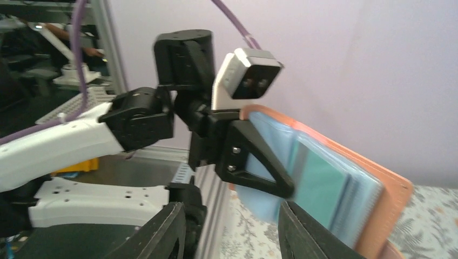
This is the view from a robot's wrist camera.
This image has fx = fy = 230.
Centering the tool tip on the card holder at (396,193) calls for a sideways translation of 90 mm to the right.
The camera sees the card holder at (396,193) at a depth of 128 mm.
